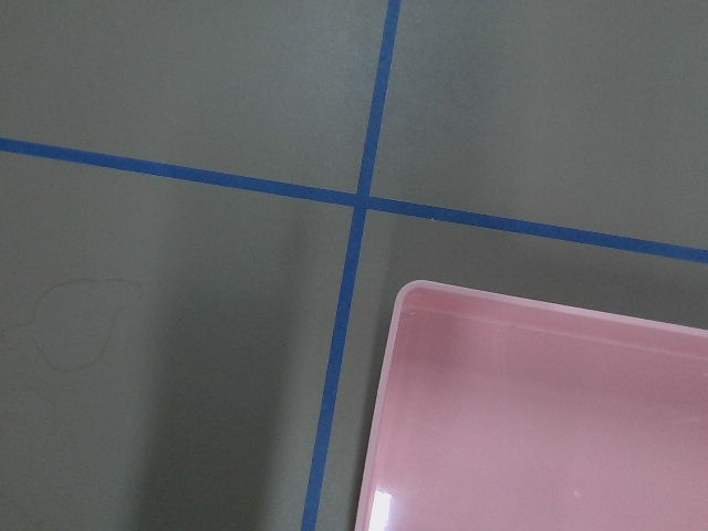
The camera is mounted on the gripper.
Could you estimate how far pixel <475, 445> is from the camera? roughly 37.7 cm
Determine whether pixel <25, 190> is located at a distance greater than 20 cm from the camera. yes
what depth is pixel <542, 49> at roughly 41.4 cm
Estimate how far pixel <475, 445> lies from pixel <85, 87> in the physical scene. roughly 40.8 cm
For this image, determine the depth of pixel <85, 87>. roughly 40.4 cm
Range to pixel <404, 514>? roughly 36.9 cm
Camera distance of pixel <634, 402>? roughly 38.1 cm
